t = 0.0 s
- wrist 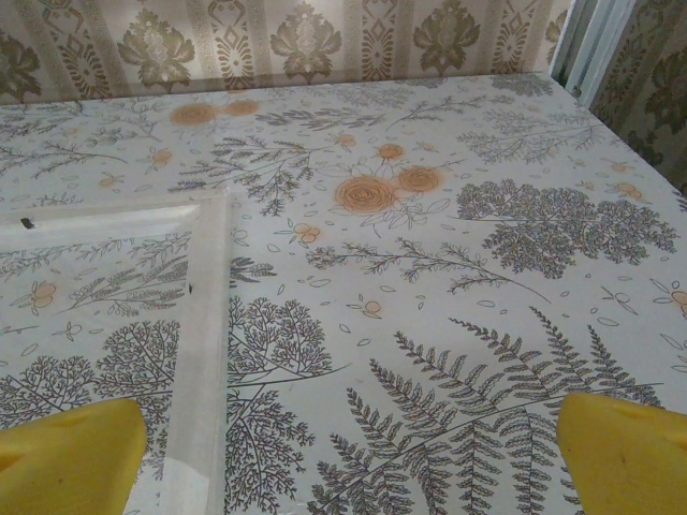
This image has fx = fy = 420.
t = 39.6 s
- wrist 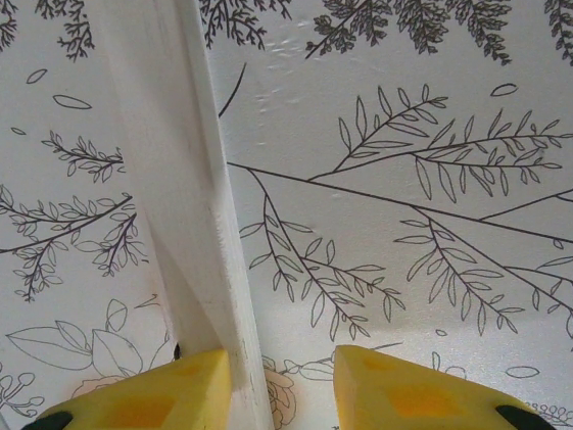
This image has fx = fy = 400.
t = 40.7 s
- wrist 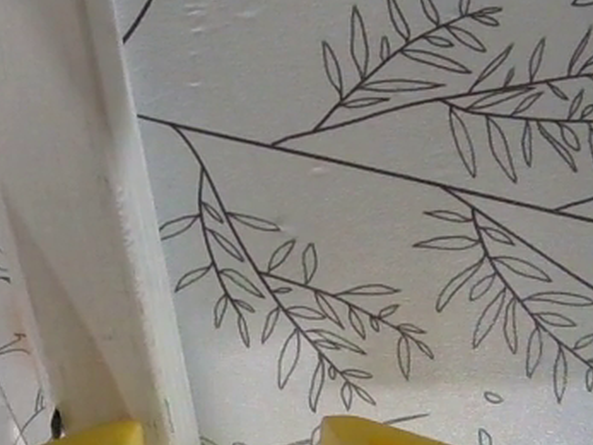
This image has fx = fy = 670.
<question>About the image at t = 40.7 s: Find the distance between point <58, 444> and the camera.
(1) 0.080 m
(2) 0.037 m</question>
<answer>1</answer>
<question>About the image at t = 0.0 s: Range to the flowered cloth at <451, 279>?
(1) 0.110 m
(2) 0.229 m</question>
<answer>2</answer>
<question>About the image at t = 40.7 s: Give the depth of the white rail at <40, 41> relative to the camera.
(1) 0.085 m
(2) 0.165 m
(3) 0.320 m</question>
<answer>1</answer>
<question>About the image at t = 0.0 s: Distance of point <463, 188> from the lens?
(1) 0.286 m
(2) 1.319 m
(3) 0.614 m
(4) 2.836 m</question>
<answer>1</answer>
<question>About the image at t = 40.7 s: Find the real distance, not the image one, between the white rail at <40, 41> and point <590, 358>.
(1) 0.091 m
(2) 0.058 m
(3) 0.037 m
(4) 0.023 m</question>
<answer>1</answer>
